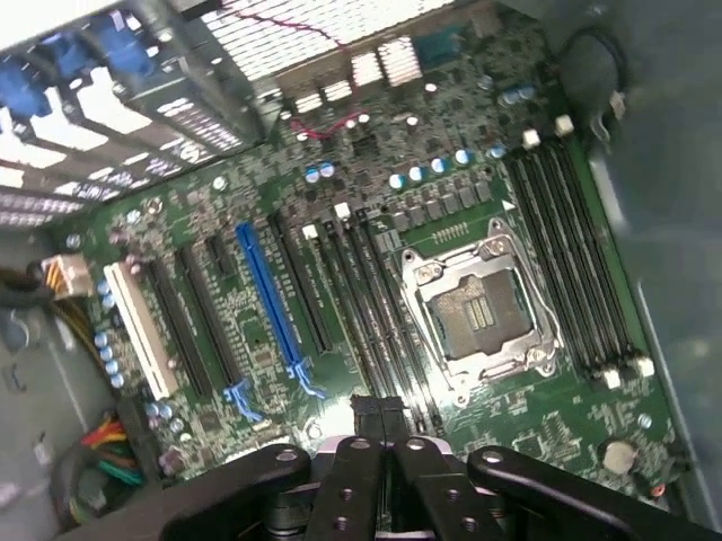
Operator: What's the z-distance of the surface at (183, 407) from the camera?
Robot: About 28.3 cm.
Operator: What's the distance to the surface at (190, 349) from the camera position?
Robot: Roughly 27.8 cm.
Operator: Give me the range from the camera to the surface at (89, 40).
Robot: I'd say 15.1 cm.
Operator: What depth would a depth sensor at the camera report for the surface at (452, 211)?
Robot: I'd estimate 26.5 cm.
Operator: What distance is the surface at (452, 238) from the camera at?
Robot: About 27.1 cm.
